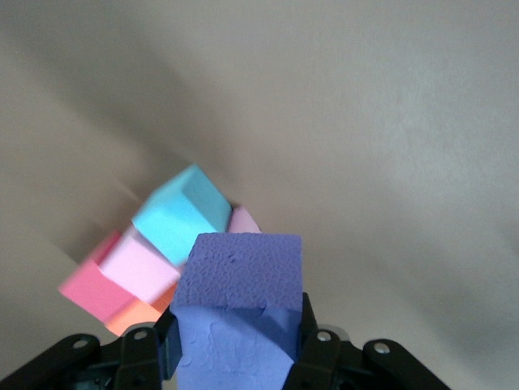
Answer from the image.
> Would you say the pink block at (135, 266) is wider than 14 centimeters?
no
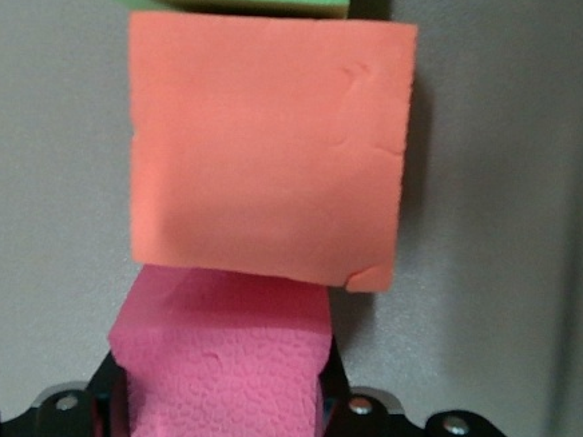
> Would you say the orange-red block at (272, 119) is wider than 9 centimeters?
no
